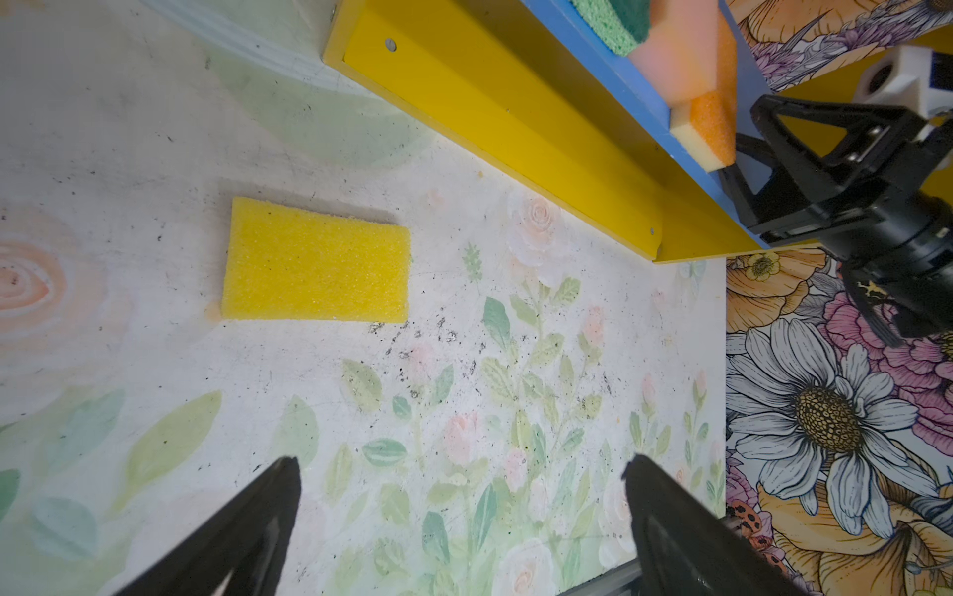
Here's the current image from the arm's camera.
<question>When the wrist drifts left in the image from above the cream rectangular foam sponge at pixel (x=673, y=58), is it going away from or toward the stray yellow sponge at pixel (x=312, y=265)?</question>
<answer>toward</answer>
<question>If this shot were displayed unmirrored, unlike a selfie preview, is the cream rectangular foam sponge at pixel (x=673, y=58) on the right or left of the stray yellow sponge at pixel (x=312, y=265)?</question>
<answer>right</answer>
